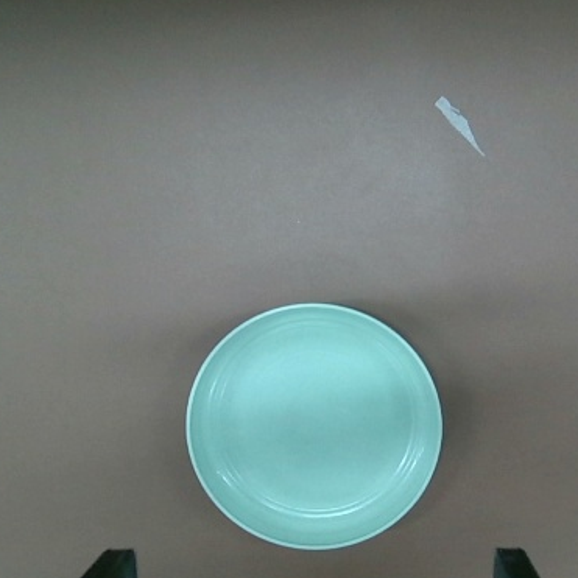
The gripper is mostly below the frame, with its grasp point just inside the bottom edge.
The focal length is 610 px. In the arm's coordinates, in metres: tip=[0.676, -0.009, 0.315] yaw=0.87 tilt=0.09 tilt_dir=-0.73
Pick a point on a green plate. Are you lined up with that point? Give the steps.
Green plate: pixel (313, 408)
Where the gripper would land: (343, 341)
Gap right in the picture ≈ -0.025 m
Gap up in the picture ≈ -0.055 m
Picture right, in the arm's axes = (cos(yaw), sin(yaw)) = (cos(0.87), sin(0.87)) = (0.645, 0.764)
Picture up, in the arm's axes = (-sin(yaw), cos(yaw)) = (-0.764, 0.645)
Move = gap right × picture right + gap up × picture up = -0.025 × (0.645, 0.764) + (-0.055) × (-0.764, 0.645) = (0.026, -0.055) m
Target = tip + move = (0.676, -0.009) + (0.026, -0.055) = (0.702, -0.064) m
Length of the move = √(0.026² + (-0.055)²) = 0.061 m
Lined up (within 0.02 m)? 0.061 ≥ 0.02, so no
